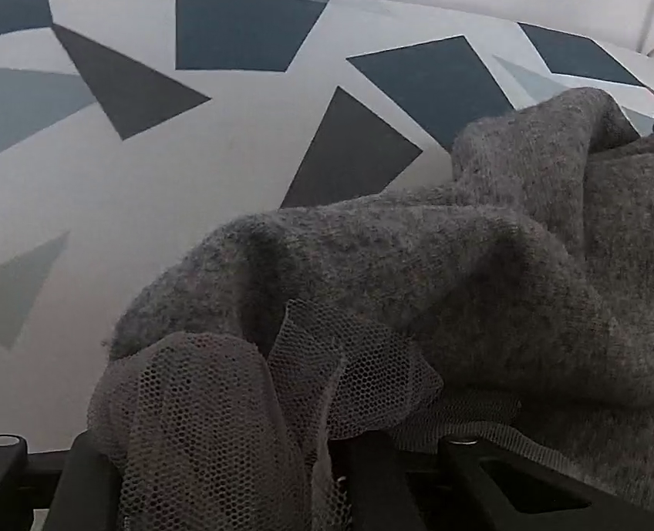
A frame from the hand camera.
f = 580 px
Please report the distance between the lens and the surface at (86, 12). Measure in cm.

Somewhere near 32.6 cm.

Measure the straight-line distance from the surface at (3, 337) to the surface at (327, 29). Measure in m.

0.274 m or so.

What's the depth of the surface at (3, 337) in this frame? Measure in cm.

The surface at (3, 337) sits about 18.2 cm away.

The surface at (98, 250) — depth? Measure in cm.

It's 21.4 cm away.

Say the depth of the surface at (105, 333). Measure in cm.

Close to 19.2 cm.

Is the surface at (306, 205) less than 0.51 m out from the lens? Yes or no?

yes

